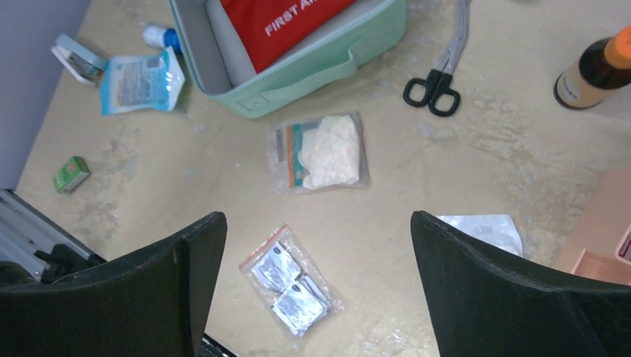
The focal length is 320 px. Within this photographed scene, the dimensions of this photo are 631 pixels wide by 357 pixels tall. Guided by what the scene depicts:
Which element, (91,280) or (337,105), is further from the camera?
(337,105)

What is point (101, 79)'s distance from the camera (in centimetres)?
53.4

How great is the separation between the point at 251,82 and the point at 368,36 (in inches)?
5.30

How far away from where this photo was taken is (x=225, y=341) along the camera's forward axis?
42.4cm

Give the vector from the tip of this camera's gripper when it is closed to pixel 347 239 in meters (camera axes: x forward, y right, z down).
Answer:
(0.236, 0.032, 0.051)

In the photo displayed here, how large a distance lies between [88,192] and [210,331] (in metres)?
0.31

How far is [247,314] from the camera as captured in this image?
16.43 inches

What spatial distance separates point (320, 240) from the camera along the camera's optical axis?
0.40 meters

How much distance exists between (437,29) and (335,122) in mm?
160

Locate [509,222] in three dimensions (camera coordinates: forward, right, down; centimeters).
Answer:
(33.3, 19.5, 4.0)

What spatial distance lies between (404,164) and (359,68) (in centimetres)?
13.2

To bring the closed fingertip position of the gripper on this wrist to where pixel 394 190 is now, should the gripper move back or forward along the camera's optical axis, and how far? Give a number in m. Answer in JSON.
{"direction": "forward", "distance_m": 0.224}

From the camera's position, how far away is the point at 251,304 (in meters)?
0.42

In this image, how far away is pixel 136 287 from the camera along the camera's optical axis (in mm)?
77

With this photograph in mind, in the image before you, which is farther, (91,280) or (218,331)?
(218,331)

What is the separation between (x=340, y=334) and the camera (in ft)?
1.24

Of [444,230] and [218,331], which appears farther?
[218,331]

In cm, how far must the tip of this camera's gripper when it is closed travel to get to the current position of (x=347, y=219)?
24.2

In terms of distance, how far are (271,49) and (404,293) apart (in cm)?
33.6

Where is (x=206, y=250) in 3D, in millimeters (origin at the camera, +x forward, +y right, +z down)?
(122, -44, 25)

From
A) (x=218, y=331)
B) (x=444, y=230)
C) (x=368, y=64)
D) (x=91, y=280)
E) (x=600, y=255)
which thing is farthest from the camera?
(x=218, y=331)

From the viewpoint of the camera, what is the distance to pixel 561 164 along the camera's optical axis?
32.5 cm

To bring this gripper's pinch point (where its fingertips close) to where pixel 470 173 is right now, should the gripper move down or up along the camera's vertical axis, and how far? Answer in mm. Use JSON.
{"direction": "up", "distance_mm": 26}

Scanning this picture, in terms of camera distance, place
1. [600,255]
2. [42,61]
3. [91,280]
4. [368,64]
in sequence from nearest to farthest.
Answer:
[91,280] → [600,255] → [368,64] → [42,61]

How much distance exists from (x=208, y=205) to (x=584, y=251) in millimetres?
424

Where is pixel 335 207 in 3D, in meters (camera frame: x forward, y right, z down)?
(0.393, 0.017, 0.029)

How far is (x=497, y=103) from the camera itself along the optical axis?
1.143 feet
